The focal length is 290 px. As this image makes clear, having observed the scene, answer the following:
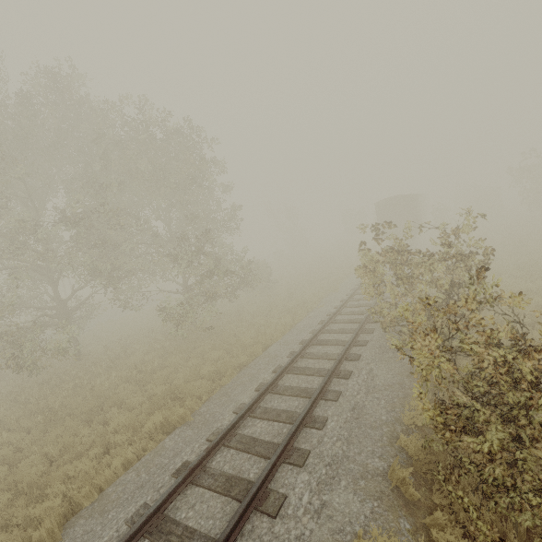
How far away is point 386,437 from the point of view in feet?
20.0

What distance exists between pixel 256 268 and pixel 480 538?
622 inches

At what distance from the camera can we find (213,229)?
1857 cm

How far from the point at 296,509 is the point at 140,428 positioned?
6.08 m

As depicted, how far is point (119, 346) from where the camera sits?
1687 centimetres

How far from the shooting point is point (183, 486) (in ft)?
18.4

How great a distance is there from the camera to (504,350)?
354cm

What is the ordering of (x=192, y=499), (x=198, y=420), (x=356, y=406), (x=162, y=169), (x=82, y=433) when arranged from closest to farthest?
(x=192, y=499) → (x=356, y=406) → (x=198, y=420) → (x=82, y=433) → (x=162, y=169)

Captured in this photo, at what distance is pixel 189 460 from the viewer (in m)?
6.38

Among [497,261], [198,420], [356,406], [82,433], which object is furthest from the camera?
[497,261]

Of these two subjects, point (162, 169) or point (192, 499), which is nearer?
point (192, 499)

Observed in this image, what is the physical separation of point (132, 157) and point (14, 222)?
588 centimetres

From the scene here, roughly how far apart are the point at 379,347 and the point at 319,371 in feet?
7.83

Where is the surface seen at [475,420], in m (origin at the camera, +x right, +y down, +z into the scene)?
(2.67, 1.97, 3.97)

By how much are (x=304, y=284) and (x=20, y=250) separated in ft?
61.2

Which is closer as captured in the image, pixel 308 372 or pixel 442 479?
pixel 442 479

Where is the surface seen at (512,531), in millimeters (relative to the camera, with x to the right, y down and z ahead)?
(3431, 3716, 4353)

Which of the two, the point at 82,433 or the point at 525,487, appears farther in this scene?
the point at 82,433

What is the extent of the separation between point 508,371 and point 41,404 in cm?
1466

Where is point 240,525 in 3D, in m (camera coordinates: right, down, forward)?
(-0.49, 3.98, 4.63)

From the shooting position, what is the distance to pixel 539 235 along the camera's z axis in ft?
71.7

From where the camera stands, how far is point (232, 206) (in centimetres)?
1925

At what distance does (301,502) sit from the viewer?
16.2 feet
